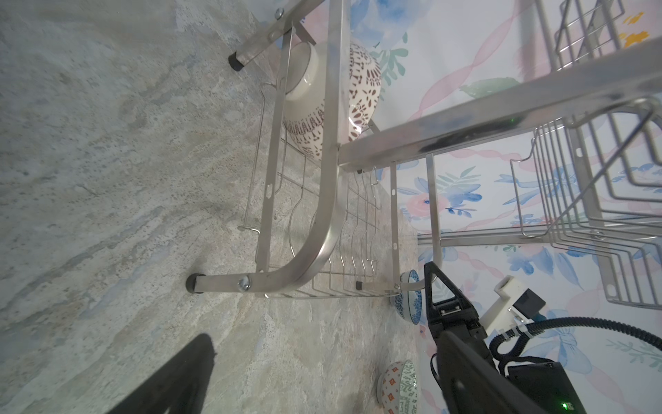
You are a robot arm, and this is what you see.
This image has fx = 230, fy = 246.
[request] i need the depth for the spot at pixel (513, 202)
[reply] about 64.9 cm
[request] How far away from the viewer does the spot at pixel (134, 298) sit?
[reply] about 16.9 cm
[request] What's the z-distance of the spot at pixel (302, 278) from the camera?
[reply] about 13.2 cm
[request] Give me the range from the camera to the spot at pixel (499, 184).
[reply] about 58.9 cm
